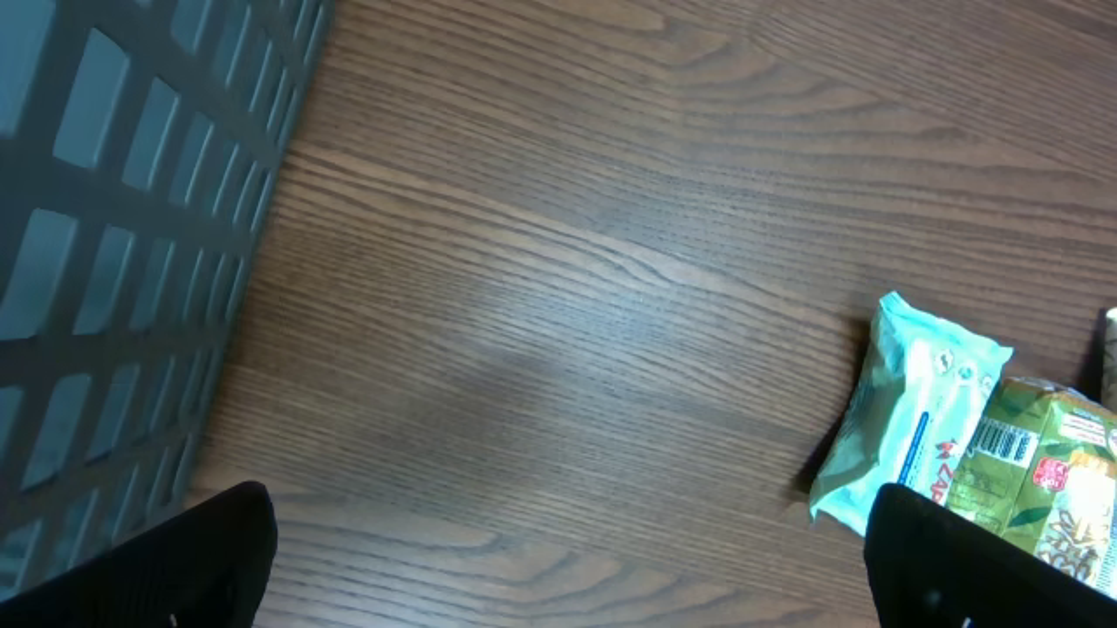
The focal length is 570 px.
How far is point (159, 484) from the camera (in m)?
0.210
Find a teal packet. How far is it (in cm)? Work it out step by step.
Pixel: (932, 365)
Edge pixels: (854, 528), (948, 322)
Span in the image = sqrt((948 - 854)^2 + (528 - 322)^2) = 226 px
Physical span: about 11.8 cm
Distance from the camera = focal length * physical span / span in the image = 570 * 11.8 / 226 = 29.8 cm
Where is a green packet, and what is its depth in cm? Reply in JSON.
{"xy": [1034, 489], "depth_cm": 29.2}
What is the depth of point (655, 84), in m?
0.301
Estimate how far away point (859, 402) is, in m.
0.306
